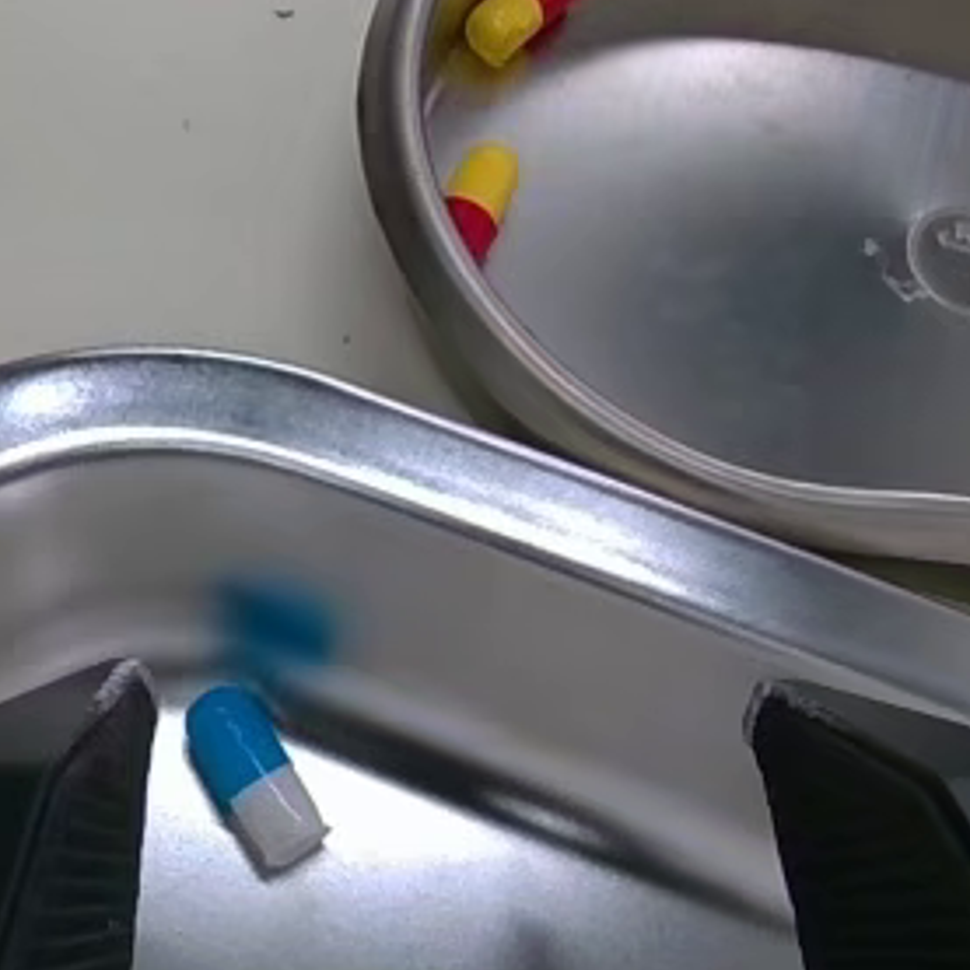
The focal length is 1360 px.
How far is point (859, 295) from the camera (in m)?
0.178
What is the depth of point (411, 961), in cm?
13.5
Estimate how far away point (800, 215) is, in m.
0.181
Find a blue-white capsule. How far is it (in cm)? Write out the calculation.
Location: (246, 768)
Edge pixels: (206, 696), (293, 860)
Apparent size = sqrt((293 - 206)^2 + (860 - 696)^2) = 186 px
Real size: about 1.9 cm
Depth = focal length * real size / apparent size = 1360 * 1.9 / 186 = 13.9 cm
